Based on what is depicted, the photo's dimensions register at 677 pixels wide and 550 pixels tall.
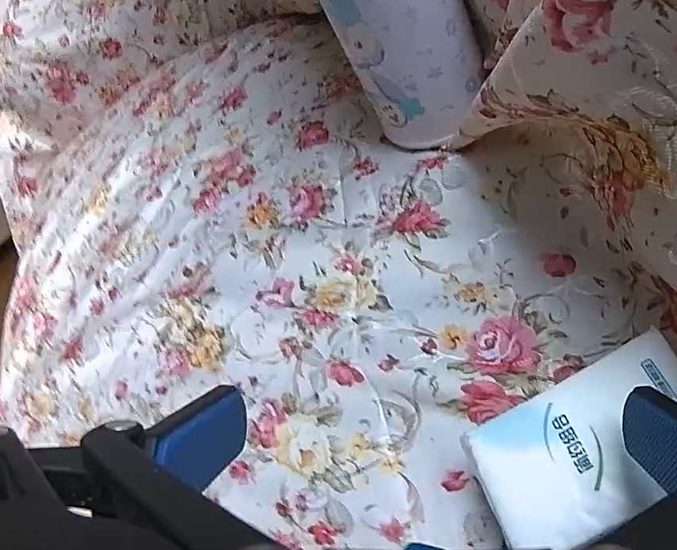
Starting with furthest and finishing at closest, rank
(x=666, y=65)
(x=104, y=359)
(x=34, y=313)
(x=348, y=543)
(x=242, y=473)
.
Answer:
1. (x=34, y=313)
2. (x=104, y=359)
3. (x=242, y=473)
4. (x=348, y=543)
5. (x=666, y=65)

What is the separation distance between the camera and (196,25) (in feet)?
1.818

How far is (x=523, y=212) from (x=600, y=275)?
0.046 metres

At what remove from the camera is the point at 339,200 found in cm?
30.7

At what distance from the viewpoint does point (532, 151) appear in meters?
0.233

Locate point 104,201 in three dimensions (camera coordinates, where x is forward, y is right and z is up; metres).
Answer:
(0.457, -0.194, 0.057)

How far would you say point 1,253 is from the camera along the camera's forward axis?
164.1cm

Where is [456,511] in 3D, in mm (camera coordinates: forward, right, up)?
(196, 39, -85)

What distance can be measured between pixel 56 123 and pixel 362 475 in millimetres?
582

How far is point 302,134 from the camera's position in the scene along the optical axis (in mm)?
353

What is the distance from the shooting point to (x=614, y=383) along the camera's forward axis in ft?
0.523

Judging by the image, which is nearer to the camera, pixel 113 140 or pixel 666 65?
pixel 666 65

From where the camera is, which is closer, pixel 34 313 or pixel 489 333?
pixel 489 333

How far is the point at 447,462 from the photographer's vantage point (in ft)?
0.677

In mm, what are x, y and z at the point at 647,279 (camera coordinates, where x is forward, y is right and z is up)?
(186, 107, -2)

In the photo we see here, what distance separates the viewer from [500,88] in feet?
0.596

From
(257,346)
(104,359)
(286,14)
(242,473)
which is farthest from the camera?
(286,14)

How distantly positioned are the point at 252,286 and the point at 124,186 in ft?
0.686

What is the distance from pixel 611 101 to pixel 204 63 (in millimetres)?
433

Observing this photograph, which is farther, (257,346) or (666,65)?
(257,346)

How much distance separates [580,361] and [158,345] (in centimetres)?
23.3

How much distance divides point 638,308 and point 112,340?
300 mm

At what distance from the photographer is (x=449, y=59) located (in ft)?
0.830
